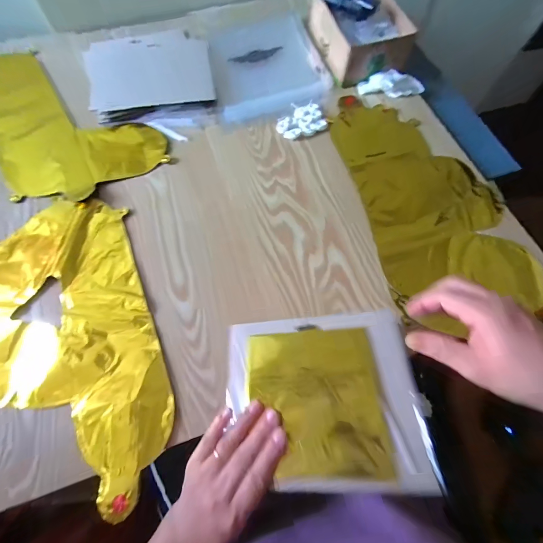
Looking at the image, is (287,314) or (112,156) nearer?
(287,314)

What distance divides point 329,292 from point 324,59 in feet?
1.588

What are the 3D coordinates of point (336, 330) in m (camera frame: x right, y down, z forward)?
(0.073, 0.067, 0.308)

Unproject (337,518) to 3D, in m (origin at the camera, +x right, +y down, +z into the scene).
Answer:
(0.057, 0.213, 0.235)

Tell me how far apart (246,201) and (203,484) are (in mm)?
356

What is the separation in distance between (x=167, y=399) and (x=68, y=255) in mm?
248

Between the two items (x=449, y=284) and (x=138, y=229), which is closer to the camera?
(x=449, y=284)

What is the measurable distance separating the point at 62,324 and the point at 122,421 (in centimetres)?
15.1

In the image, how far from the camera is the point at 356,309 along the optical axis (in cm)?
36.0

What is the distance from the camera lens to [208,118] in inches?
19.22

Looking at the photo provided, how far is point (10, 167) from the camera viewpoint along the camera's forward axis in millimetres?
445

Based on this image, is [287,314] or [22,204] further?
[22,204]

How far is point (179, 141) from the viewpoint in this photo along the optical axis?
1.560 feet

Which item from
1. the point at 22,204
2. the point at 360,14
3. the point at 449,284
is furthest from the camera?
the point at 360,14

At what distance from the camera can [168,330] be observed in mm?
355

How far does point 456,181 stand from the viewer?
43.2cm

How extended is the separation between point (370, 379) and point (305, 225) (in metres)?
0.228

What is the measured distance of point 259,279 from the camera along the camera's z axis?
382 millimetres

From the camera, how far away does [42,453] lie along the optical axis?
0.308 m

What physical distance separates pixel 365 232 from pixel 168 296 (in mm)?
297

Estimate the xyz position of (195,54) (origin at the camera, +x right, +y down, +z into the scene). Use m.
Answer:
(-0.145, -0.414, 0.520)

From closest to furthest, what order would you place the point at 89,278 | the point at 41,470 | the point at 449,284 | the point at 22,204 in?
the point at 449,284 → the point at 41,470 → the point at 89,278 → the point at 22,204

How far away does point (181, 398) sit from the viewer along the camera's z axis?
12.77 inches
